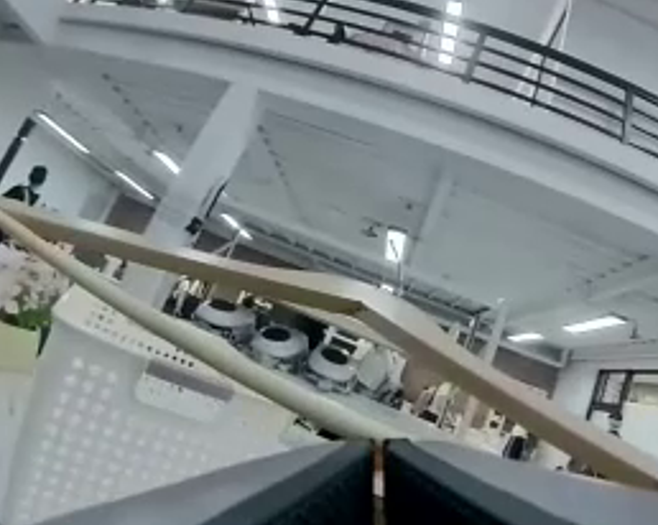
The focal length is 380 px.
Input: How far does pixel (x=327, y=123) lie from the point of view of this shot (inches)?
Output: Depth: 105.5 inches.
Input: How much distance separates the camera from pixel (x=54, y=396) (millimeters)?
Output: 271 millimeters.
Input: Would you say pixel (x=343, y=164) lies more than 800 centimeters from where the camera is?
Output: nope
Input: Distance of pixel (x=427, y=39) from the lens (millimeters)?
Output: It's roughly 2809 millimeters from the lens.
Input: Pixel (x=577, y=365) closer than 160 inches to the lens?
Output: nope
